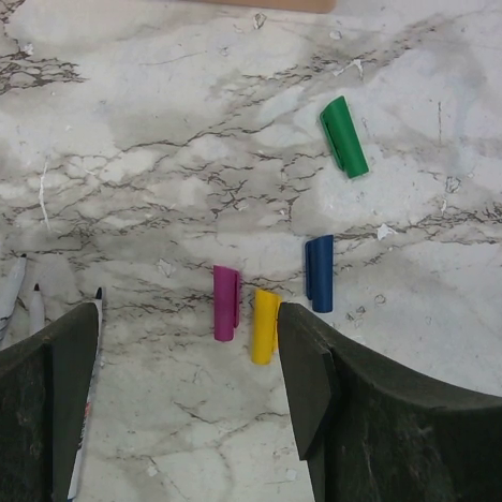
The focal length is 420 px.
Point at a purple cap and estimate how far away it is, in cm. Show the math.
Location: (225, 304)
Edge pixels: (227, 267), (227, 341)
Size in the image = 341 − 267 = 74 px
True size ≈ 4.1 cm
Depth = focal length × true size ÷ size in the image = 420 × 4.1 ÷ 74 = 23.3 cm
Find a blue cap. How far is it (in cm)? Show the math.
Location: (320, 274)
Edge pixels: (305, 274), (333, 274)
Size in the image = 333 − 305 = 28 px
True size ≈ 1.5 cm
Depth = focal length × true size ÷ size in the image = 420 × 1.5 ÷ 28 = 22.5 cm
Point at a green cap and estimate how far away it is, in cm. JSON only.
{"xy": [344, 135], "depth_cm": 21.8}
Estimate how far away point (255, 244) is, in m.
0.236
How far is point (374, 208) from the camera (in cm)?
22.9
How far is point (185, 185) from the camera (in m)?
0.238
